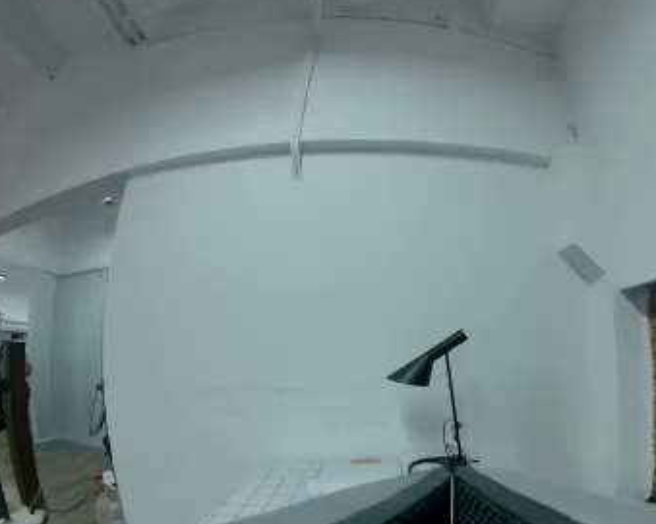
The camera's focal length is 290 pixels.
i need the depth for the point at (395, 358)
I need it in m. In this image, the depth of the point at (395, 358) is roughly 1.1 m.
What is the depth value of the checked cloth @ (289, 482)? I need it in m. As far as I can tell, the checked cloth @ (289, 482) is 0.9 m from the camera.
please estimate depth for the black desk lamp @ (428, 362)
I need it in m. In this image, the depth of the black desk lamp @ (428, 362) is roughly 0.9 m.
If I'm looking through this camera, how far away is the point at (248, 407)? I need it in m. In camera coordinates, the point at (248, 407) has a depth of 1.2 m.
For this image, is the point at (314, 217) less than 3.2 m away from the camera? Yes
From the camera's point of view, is the point at (519, 120) more than 0.8 m away? Yes
Tell me the distance from the viewpoint to the point at (552, 116). I need it in m. The point at (552, 116) appears at a camera distance of 1.3 m.
Find the distance between the point at (250, 341) and the camera. I need it in m. From the lens, the point at (250, 341) is about 1.3 m away.
